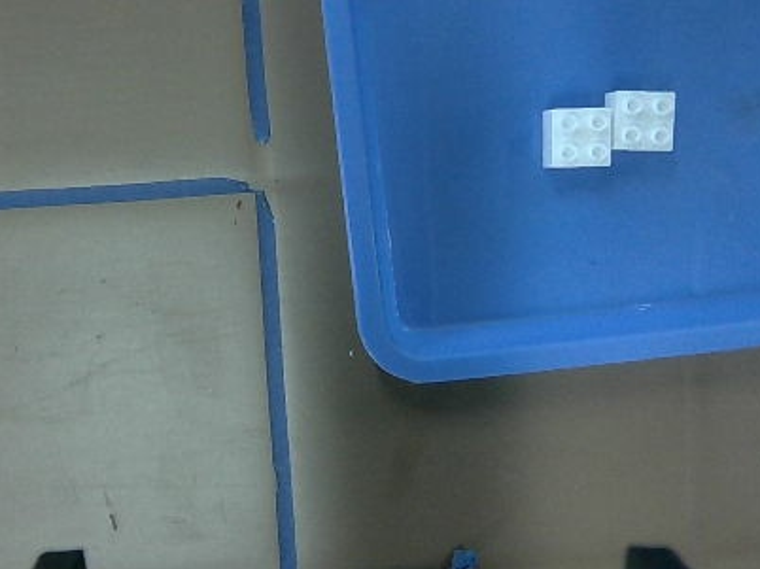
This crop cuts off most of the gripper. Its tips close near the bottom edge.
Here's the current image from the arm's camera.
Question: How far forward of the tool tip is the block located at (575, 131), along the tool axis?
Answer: approx. 329 millimeters

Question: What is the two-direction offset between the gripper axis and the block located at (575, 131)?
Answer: 139 millimeters right and 82 millimeters up

